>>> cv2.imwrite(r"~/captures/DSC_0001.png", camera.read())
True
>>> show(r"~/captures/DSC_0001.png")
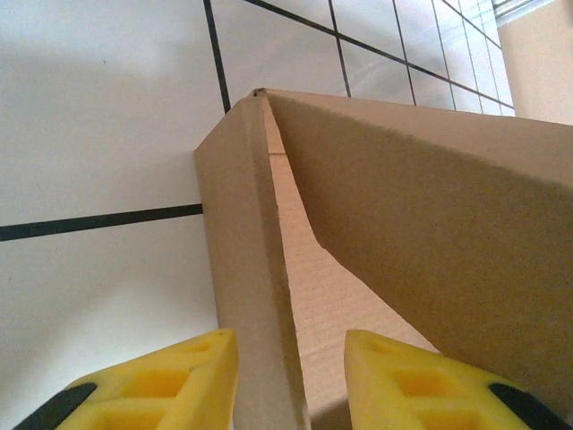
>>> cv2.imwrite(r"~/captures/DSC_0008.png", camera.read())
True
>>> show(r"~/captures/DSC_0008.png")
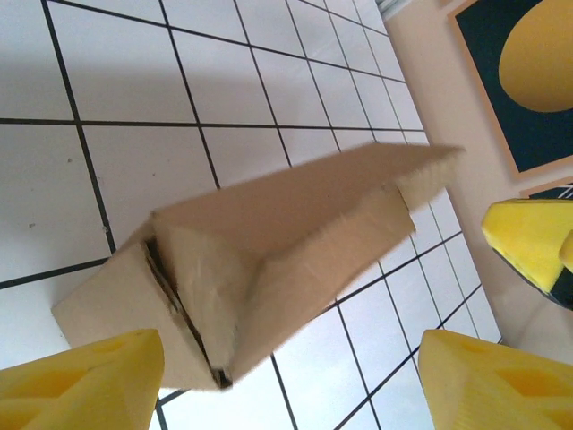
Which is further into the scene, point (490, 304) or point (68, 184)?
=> Point (490, 304).
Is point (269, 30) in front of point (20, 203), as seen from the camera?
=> No.
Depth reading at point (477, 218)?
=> 26.0 inches.
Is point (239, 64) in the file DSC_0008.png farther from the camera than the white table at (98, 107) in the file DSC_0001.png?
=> Yes.
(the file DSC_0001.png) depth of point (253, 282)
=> 4.2 inches.
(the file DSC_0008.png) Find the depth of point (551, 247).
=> 7.9 inches.
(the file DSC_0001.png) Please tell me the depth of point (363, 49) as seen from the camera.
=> 9.7 inches.
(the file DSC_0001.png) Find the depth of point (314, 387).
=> 6.6 inches.
